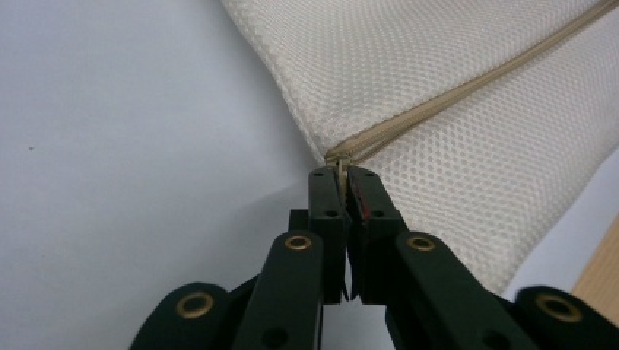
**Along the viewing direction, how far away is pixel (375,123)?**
Somewhere near 5.7 inches.

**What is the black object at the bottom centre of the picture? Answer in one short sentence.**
It is a robot gripper with two black fingers.

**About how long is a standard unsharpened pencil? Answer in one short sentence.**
A standard unsharpened pencil is about 19 centimetres long.

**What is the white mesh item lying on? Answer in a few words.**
A plain white surface

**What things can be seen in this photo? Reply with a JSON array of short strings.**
["black gripper", "white mesh fabric item", "beige zipper", "white surface", "light brown wooden surface"]

